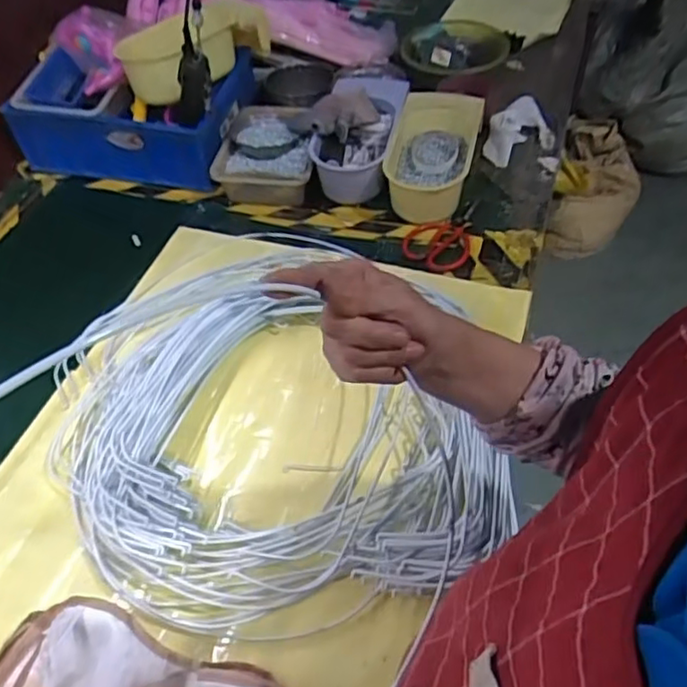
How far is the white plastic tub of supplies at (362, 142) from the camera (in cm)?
118.7
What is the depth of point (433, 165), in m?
1.067
